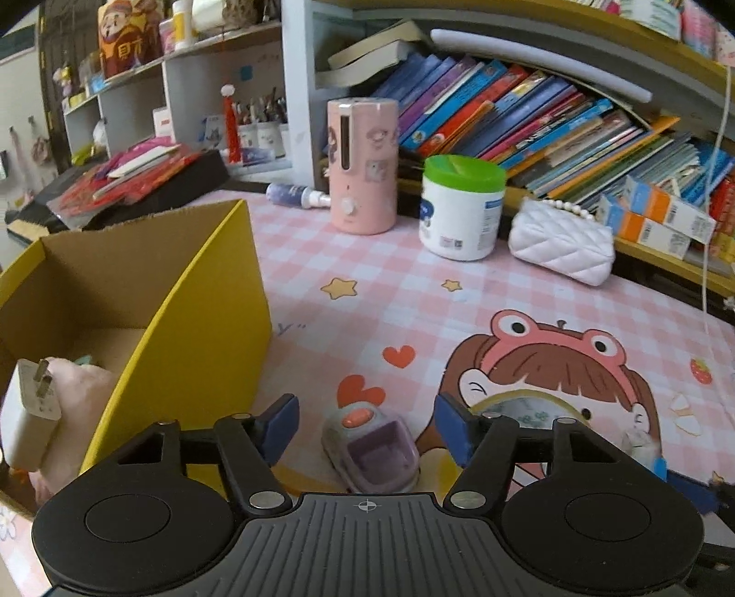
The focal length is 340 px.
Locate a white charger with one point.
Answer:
(29, 413)

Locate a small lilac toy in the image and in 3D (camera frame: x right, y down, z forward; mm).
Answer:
[372,452], at (1, 69, 166)

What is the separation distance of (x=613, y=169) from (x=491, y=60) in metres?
0.228

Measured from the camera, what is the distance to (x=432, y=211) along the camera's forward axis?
34.7 centimetres

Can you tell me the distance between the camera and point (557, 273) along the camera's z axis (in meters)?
0.359

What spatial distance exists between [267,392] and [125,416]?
14.8 cm

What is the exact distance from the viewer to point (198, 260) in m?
0.152

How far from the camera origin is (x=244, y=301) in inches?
8.53

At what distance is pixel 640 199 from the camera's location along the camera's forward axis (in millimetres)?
323

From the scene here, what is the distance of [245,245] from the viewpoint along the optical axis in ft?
0.702

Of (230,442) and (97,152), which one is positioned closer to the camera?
(230,442)

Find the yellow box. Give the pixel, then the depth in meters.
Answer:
(184, 331), 0.138 meters

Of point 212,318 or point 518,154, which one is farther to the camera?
point 518,154

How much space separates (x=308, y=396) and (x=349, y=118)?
0.280 m

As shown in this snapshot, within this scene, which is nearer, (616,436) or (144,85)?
(616,436)

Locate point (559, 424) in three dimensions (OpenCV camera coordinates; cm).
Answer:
(5.6, 3.2, 8.7)

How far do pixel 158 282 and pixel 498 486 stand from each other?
0.281m

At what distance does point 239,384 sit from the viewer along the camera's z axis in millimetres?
206

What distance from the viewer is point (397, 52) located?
36.2cm

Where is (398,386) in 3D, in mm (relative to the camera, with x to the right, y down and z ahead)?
(21, 50, 244)
